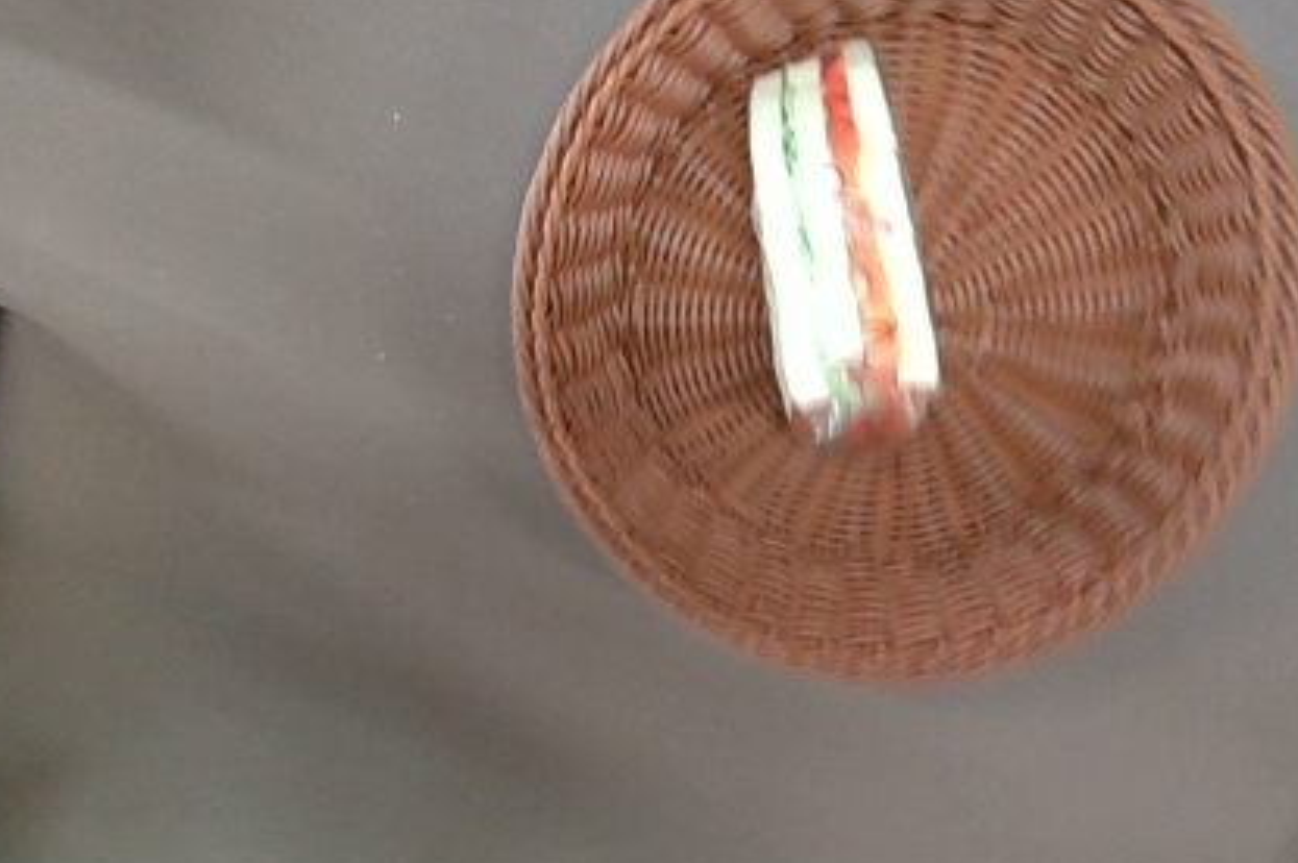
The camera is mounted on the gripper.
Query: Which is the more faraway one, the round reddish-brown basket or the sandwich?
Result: The round reddish-brown basket is deeper.
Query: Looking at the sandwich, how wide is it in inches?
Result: My estimate is 2.1 in.
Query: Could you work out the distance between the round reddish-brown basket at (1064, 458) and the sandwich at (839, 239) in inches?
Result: Somewhere around 6.3 in.
